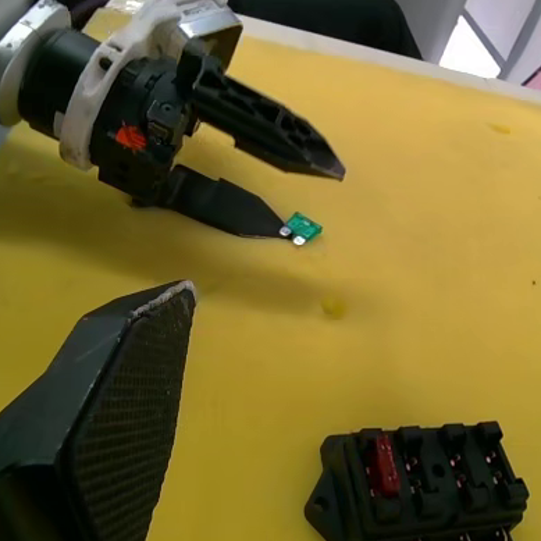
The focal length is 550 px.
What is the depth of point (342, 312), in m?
0.272
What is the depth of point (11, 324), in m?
0.219
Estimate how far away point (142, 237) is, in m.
0.274
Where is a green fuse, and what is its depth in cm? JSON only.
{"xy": [299, 228], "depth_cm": 30.6}
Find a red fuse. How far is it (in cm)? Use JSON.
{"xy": [385, 481], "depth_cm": 17.5}
